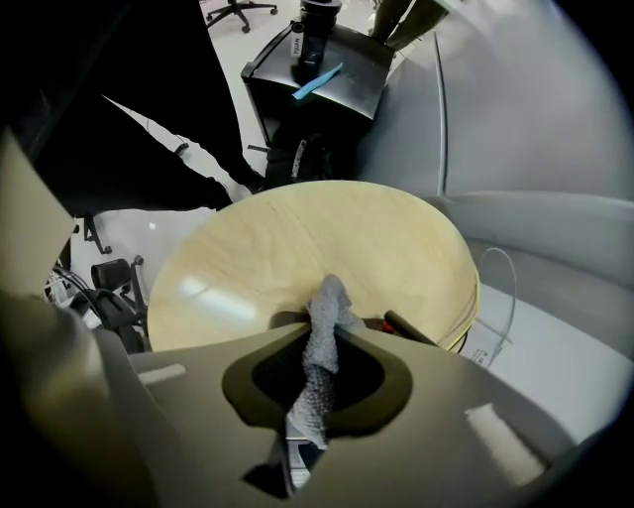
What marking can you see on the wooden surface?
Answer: A faint wood grain.
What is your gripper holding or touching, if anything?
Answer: It seems to be holding a twisted grey cloth.
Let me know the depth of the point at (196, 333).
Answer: 125 mm
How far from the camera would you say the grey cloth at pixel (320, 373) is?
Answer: 80 mm
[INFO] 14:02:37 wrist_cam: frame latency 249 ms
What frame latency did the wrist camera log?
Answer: The wrist camera logged a frame latency of 249 ms.
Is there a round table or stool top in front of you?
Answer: Yes, there is.
